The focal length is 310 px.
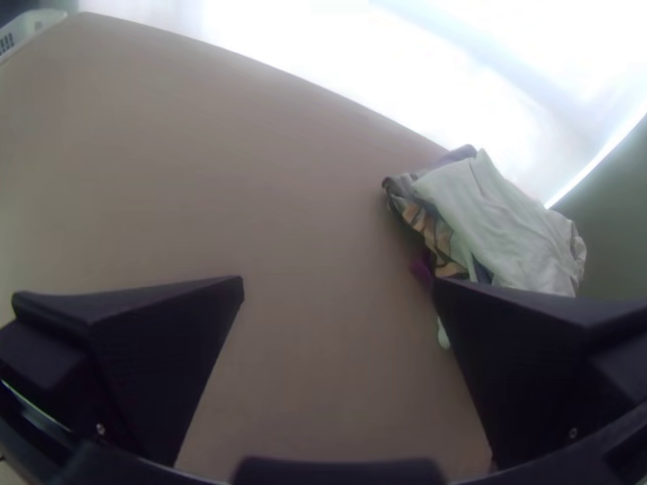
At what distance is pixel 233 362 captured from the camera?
0.918ft

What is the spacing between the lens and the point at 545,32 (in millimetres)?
408

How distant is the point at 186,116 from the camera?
0.409 m

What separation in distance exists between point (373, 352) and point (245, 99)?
42.4 cm

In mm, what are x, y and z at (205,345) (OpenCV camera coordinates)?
(-35, 31, 83)

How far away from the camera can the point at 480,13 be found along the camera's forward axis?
1.458ft

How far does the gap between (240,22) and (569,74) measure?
833 millimetres

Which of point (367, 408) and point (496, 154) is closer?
point (367, 408)

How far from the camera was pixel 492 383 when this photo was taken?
0.068m

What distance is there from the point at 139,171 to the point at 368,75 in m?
0.570

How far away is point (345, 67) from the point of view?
66.5cm

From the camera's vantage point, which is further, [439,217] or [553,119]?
[553,119]

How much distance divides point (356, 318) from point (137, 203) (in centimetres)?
29.1

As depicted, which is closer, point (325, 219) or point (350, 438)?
point (350, 438)

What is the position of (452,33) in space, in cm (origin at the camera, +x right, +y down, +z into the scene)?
(27.5, -44.1, 50.6)

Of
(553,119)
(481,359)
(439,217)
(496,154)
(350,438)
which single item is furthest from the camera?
(496,154)

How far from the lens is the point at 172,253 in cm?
31.2

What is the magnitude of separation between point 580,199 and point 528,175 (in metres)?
0.191

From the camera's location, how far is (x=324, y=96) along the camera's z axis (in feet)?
1.710

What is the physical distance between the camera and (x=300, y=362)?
0.299 m

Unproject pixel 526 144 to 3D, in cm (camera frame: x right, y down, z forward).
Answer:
(52.5, -24.2, 64.5)

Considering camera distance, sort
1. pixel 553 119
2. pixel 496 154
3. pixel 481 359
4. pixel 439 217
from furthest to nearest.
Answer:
1. pixel 496 154
2. pixel 553 119
3. pixel 439 217
4. pixel 481 359

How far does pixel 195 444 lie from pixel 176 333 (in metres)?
0.249
